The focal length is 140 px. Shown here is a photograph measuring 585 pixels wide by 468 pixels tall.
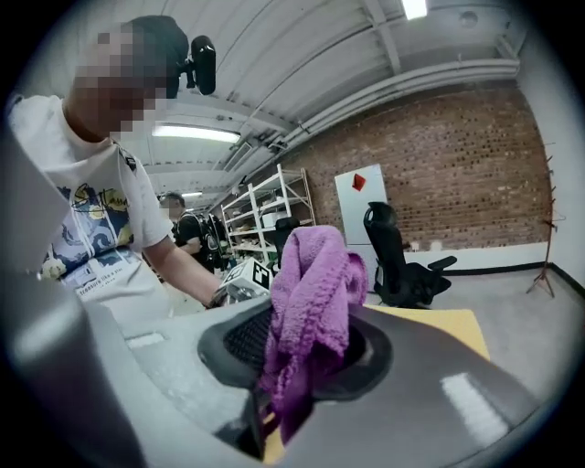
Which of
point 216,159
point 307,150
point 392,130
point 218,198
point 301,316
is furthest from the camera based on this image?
point 218,198

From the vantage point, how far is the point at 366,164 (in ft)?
5.696

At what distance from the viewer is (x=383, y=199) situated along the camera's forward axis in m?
1.231

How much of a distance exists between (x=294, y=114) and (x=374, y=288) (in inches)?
105.85

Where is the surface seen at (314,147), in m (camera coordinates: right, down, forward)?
(0.305, -1.475, 2.168)

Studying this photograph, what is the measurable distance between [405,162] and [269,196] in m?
2.717

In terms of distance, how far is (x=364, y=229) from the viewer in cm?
142.8

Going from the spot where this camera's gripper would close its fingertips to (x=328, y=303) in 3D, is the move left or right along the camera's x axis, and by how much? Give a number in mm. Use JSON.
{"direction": "right", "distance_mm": 23}

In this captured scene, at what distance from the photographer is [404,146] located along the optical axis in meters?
1.345

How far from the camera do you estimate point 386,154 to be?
1526 millimetres

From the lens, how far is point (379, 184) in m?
1.212

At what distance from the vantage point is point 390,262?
0.896 metres

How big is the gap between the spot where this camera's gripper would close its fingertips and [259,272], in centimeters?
18.5

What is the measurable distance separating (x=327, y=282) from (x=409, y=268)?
1.456 meters

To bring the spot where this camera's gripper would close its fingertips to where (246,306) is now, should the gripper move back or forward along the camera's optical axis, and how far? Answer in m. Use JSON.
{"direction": "back", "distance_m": 0.032}

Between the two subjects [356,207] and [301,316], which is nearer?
[301,316]

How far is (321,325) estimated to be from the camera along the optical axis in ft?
0.208

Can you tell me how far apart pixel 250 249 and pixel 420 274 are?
10.094 feet

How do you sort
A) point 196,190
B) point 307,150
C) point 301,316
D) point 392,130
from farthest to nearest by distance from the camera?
1. point 196,190
2. point 307,150
3. point 392,130
4. point 301,316

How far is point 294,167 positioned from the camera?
8.353ft

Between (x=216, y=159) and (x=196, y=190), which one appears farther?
(x=196, y=190)

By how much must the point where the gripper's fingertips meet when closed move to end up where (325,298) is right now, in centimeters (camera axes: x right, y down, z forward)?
(2.1, -2.0, -4.1)

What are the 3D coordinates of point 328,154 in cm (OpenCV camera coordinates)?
(50.8, -126.6, 205.0)

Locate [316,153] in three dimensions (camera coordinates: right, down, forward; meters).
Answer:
(0.333, -1.369, 2.175)

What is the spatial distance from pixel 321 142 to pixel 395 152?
117.5 centimetres

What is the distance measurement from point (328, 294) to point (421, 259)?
2205 millimetres

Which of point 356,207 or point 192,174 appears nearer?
point 356,207
